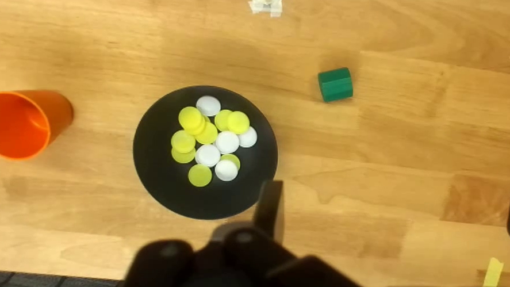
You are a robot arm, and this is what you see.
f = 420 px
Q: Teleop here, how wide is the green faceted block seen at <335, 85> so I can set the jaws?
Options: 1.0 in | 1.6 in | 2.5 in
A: 1.6 in
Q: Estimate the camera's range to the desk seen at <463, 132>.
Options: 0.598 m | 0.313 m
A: 0.598 m
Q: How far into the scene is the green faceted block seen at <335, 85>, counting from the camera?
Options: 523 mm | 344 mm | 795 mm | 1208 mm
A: 523 mm
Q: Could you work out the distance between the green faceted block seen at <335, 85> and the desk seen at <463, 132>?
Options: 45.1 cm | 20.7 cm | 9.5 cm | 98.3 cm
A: 20.7 cm
